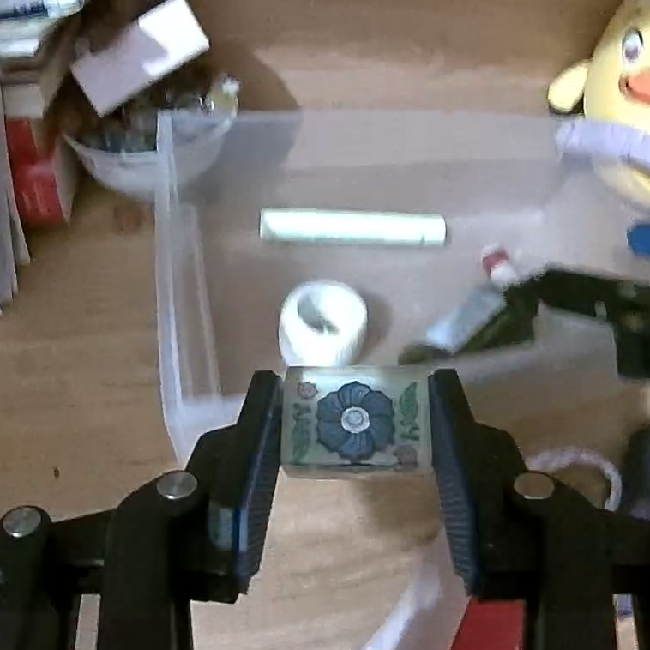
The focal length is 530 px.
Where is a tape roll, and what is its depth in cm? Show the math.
Pixel: (321, 332)
Edges: (279, 323), (366, 323)
Apparent span = 366 - 279 = 87 px
Physical span ≈ 3.8 cm
Distance from the camera = focal length × physical span / apparent span = 530 × 3.8 / 87 = 23.1 cm
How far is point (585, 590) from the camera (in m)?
0.052
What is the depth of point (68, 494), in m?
0.177
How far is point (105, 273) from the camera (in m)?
0.265
